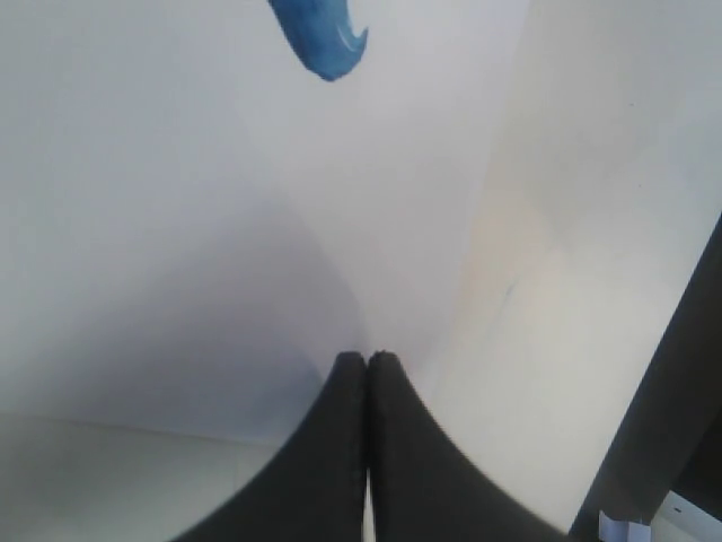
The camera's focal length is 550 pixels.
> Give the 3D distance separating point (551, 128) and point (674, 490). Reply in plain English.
Around 45.6 cm.
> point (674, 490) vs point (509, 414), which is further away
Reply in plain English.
Point (674, 490) is deeper.
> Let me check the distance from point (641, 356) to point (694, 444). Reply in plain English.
Just about 28.9 cm.
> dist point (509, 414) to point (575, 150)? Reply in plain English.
approx 9.0 cm
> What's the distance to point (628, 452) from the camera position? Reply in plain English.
Around 37.8 cm.
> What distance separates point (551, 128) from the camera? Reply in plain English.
17.9 cm, roughly.
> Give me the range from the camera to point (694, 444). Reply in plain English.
About 44.3 cm from the camera.
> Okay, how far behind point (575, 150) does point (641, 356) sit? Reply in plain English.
The gap is 3.5 cm.
